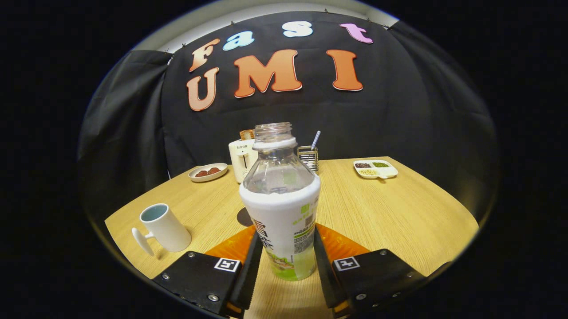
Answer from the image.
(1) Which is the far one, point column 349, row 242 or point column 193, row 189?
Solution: Point column 193, row 189.
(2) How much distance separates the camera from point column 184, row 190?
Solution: About 445 millimetres.
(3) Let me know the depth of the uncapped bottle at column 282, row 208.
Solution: About 79 millimetres.
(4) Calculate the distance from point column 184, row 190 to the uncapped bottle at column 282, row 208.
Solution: About 542 millimetres.
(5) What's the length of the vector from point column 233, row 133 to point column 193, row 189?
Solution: About 409 millimetres.
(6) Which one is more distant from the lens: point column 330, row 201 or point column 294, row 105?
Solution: Point column 294, row 105.
